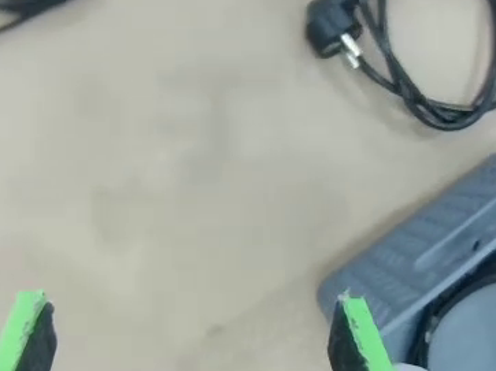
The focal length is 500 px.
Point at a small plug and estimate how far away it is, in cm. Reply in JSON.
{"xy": [333, 30], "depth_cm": 31.7}
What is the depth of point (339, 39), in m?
0.32
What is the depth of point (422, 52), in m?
0.36
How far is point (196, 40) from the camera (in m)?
0.34
